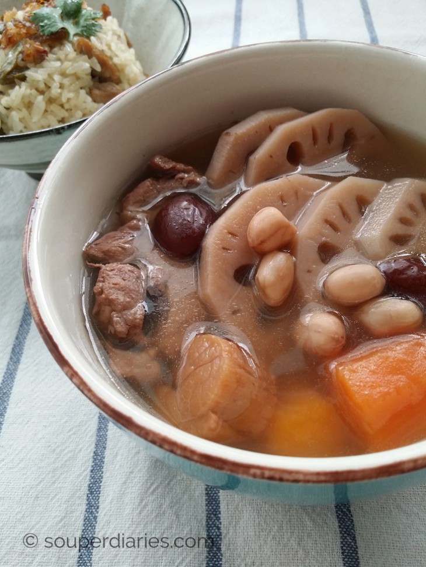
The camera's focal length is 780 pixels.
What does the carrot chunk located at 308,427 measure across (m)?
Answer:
0.022
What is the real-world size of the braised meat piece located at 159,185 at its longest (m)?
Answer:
0.028
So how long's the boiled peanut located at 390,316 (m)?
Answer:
0.019
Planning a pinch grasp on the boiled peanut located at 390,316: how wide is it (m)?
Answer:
0.011
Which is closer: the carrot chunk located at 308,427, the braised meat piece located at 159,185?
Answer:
carrot chunk
